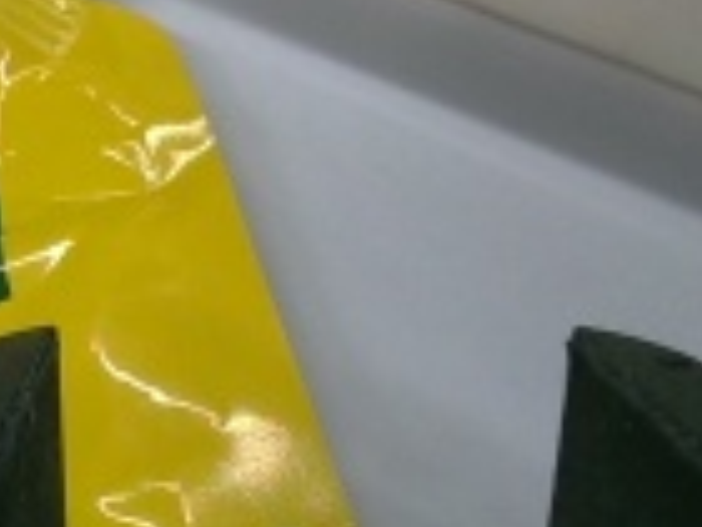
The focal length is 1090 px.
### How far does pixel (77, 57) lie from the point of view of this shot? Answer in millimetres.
173 mm from the camera.

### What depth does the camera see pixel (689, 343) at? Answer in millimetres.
That's 153 mm.

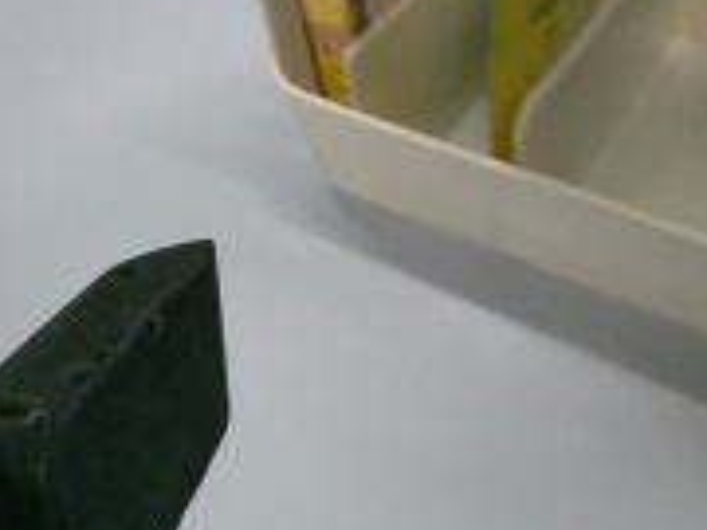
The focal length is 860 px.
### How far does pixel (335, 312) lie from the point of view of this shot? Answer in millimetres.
257 mm from the camera.

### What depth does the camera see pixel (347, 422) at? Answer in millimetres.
That's 233 mm.

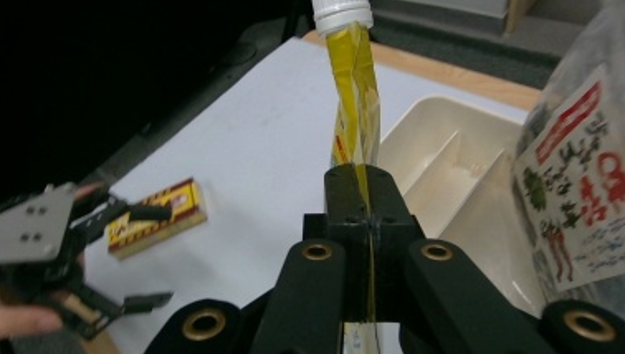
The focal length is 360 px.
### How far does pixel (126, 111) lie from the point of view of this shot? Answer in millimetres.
1401 mm from the camera.

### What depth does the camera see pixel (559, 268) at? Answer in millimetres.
That's 237 mm.

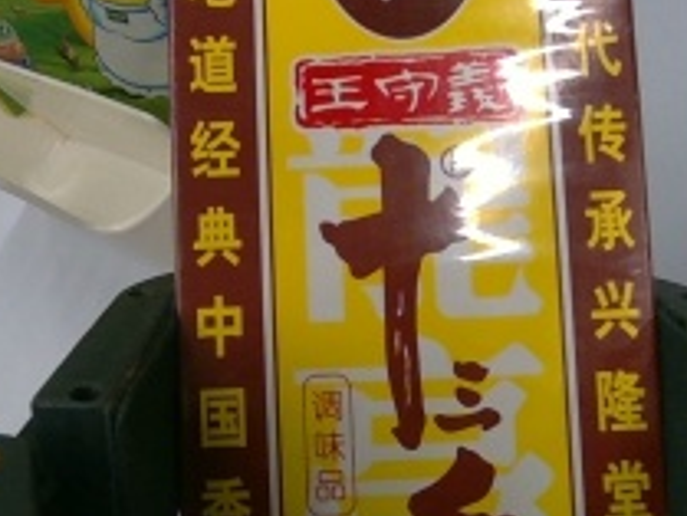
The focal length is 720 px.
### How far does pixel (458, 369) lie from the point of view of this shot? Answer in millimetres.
78 mm from the camera.

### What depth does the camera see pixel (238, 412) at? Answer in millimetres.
That's 78 mm.

